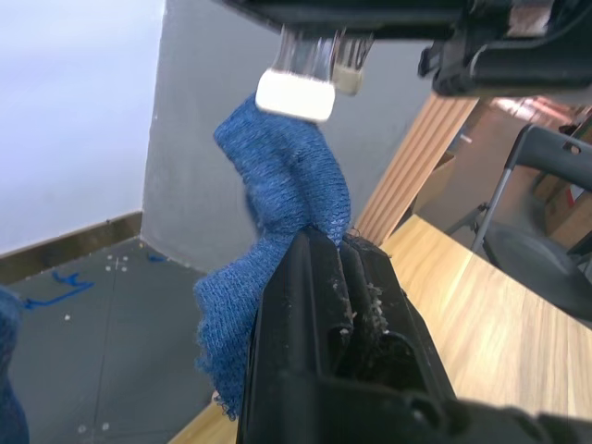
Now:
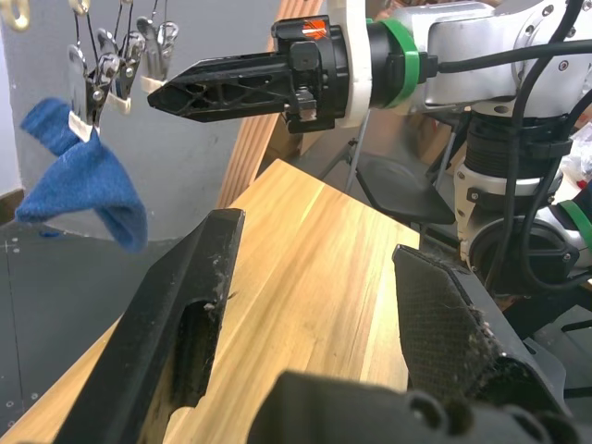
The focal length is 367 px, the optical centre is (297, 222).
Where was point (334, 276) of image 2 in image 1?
[498, 387]
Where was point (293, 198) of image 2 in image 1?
[435, 266]
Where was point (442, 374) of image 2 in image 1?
on the gripper
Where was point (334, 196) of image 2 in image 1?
[486, 271]
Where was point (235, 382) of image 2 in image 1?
out of view
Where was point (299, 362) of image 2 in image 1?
out of view
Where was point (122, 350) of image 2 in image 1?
on the gripper
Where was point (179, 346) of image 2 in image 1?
on the gripper
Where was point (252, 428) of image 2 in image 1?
on the gripper
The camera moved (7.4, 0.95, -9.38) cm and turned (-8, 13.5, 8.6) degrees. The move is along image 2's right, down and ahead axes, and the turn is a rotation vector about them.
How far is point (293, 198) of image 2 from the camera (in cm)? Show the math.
Same point in image 1: (435, 266)
Lens distortion: small
With the camera's turn undone = (435, 266) rotated by (8, -13.5, -8.6) degrees = (344, 200)
Disparity in x = 344 - 293 = 51 px
Pixels from centre = 344 - 297 = 47 px
Depth = (focal length * move right - pixels from centre * move ahead) / disparity = (367 * 7.4 - 47 * (-9.38)) / 51 = (2715.8 - (-440.86)) / 51 = 3156.66 / 51 = 61.9 cm
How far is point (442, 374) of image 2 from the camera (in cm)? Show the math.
Same point in image 1: it moves with the camera, so can't triangulate
Depth ≈ 7.2 cm
